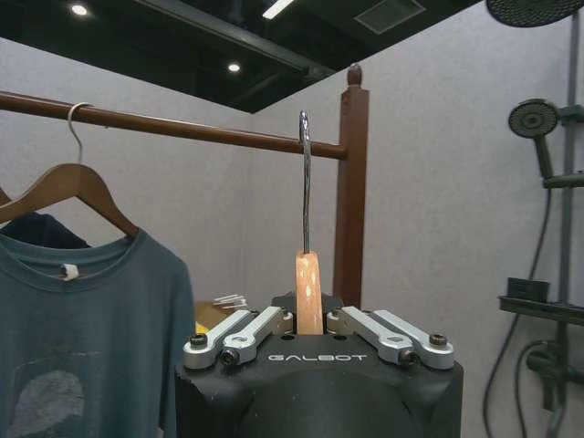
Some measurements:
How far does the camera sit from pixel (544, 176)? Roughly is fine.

Roughly 1.0 m

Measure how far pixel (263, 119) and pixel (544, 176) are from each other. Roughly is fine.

Roughly 1.9 m

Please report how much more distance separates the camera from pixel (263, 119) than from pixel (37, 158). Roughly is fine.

Roughly 0.6 m

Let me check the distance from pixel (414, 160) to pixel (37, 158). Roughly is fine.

Roughly 2.0 m

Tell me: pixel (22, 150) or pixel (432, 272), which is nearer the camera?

Pixel (432, 272)

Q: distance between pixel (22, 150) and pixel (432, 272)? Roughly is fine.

Roughly 2.2 m

